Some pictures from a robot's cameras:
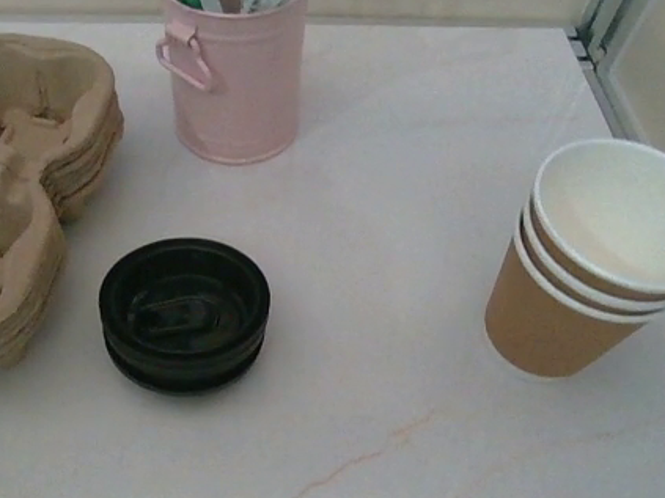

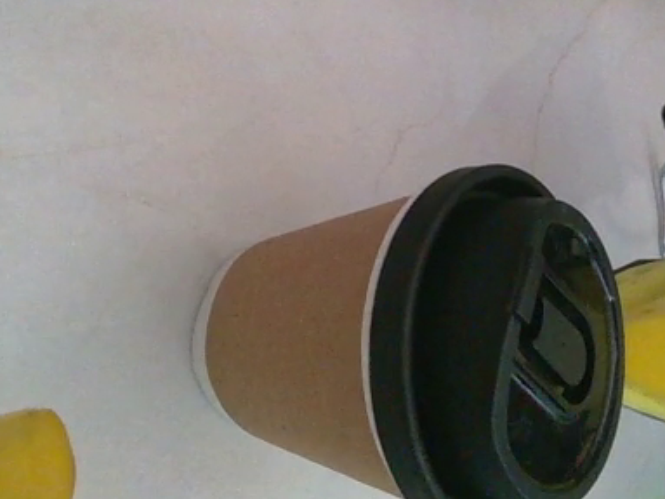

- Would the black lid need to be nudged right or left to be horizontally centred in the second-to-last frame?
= right
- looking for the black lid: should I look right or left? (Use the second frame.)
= right
